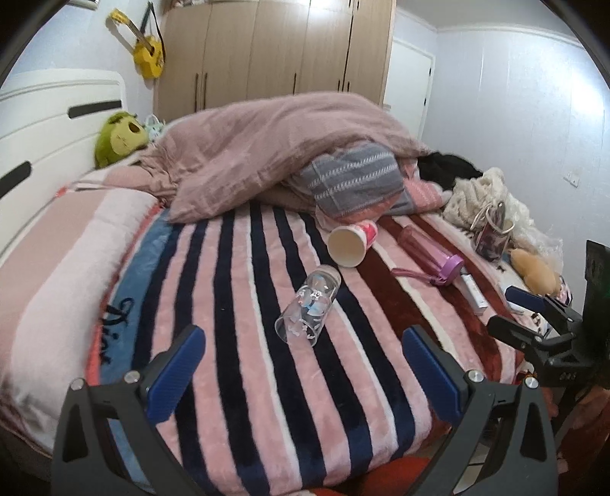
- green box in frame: no
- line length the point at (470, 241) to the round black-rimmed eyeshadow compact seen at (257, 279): not in this picture
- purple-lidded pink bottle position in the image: (431, 254)
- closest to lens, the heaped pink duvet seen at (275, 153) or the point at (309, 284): the point at (309, 284)
